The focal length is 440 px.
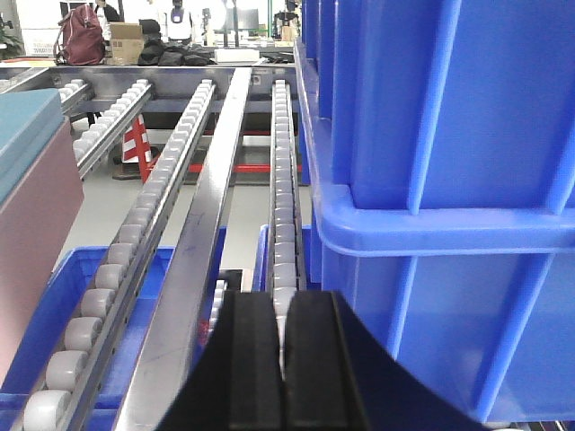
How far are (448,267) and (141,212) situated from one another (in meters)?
0.41

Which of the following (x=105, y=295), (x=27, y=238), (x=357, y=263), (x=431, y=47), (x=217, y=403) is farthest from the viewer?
(x=105, y=295)

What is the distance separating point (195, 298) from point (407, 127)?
0.22 m

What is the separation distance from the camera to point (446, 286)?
241 millimetres

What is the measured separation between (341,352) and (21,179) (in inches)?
12.16

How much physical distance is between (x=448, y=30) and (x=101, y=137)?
69.4 cm

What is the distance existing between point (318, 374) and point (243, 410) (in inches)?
0.61

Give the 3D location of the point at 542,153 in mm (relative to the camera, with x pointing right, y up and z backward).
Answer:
(122, 23, -214)

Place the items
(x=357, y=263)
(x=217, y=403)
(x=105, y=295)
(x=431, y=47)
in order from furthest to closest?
1. (x=105, y=295)
2. (x=357, y=263)
3. (x=431, y=47)
4. (x=217, y=403)

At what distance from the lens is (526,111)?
8.09 inches

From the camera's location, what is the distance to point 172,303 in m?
0.35

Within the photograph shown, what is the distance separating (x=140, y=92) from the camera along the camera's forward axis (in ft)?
3.16

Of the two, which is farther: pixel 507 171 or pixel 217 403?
pixel 507 171

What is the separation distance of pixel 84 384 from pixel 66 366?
0.02 metres

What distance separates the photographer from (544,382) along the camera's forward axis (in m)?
0.28

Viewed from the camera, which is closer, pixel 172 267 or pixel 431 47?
pixel 431 47

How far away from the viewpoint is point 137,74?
1.01 m

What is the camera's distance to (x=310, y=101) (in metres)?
0.44

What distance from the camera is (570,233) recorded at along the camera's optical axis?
19.2cm

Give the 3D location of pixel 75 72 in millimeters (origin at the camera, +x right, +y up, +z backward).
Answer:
(-472, 289, -998)

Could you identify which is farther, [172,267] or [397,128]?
[172,267]

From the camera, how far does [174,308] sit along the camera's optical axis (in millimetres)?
343

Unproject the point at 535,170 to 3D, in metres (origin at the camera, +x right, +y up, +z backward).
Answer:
(0.120, 0.015, -0.217)
